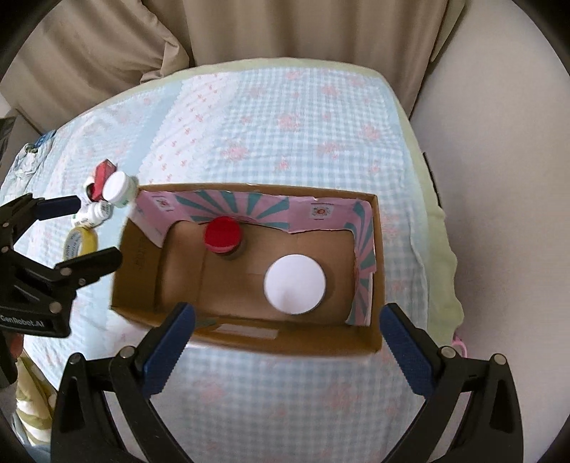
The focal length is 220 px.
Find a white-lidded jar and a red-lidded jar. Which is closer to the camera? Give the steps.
White-lidded jar: pixel (295, 284), depth ≈ 24.0 cm
Red-lidded jar: pixel (222, 233), depth ≈ 27.3 cm
Depths: 24.0 < 27.3
Closer: white-lidded jar
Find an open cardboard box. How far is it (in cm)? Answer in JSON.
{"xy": [249, 333], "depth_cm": 20.5}
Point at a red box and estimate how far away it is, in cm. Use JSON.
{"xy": [103, 175], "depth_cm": 33.4}
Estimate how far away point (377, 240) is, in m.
0.20
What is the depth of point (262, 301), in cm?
27.8
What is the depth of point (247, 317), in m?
0.27
